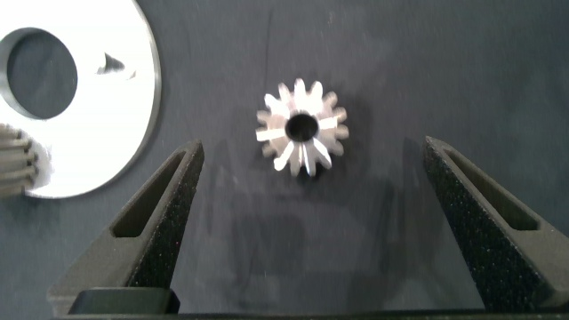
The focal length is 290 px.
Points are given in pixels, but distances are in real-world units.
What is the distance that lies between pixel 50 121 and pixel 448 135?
0.219 meters

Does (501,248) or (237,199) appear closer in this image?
(501,248)

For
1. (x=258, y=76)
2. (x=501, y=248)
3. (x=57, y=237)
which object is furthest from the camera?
(x=57, y=237)

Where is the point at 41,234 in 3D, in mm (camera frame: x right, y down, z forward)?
(-158, 47, 183)

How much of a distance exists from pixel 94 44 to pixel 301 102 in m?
0.118

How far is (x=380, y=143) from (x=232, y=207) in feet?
0.296

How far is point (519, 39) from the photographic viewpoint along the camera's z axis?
0.140 m

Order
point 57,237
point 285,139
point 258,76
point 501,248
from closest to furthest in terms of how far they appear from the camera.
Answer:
point 501,248
point 285,139
point 258,76
point 57,237

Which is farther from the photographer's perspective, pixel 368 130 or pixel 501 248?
pixel 368 130

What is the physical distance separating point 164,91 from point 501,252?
0.542 feet

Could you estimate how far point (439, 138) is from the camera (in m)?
0.150

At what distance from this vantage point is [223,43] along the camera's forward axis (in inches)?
6.07

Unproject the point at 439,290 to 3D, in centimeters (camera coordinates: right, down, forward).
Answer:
(8.5, 7.3, 16.1)

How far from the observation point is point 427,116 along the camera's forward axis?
0.488 ft

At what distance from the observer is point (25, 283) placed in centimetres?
18.9

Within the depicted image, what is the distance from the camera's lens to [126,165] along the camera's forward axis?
0.544ft

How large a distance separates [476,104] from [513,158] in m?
0.034

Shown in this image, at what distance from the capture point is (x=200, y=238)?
17.2 cm

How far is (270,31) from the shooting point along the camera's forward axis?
0.495 ft

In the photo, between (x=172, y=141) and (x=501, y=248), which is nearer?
(x=501, y=248)

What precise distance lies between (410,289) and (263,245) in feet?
0.286

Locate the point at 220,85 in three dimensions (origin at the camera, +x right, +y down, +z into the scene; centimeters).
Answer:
(-3.7, -4.1, 15.8)

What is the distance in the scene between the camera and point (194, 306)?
0.586 feet
